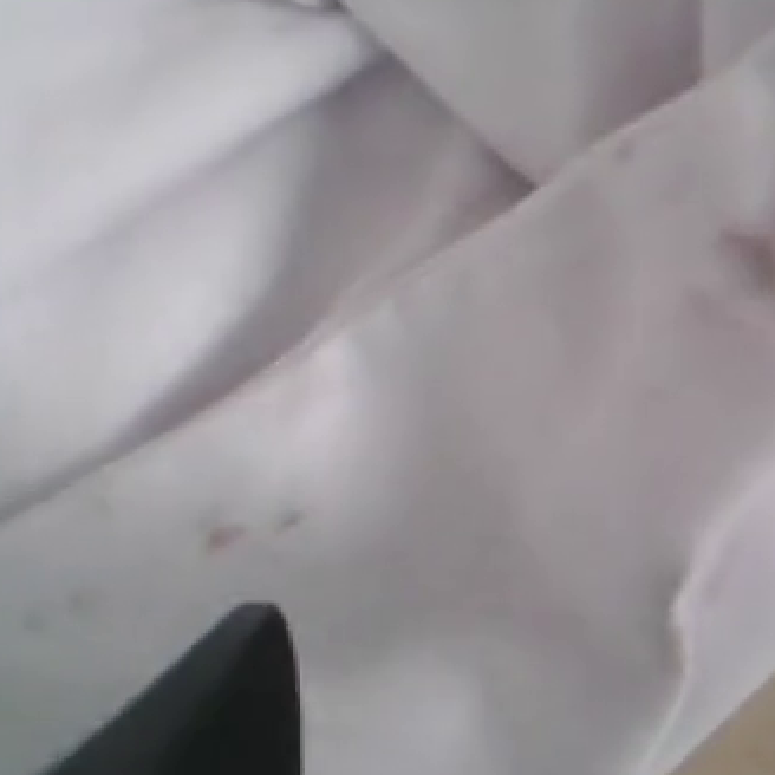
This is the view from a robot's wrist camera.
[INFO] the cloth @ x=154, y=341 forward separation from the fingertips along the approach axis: 0.06 m
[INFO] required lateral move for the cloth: left
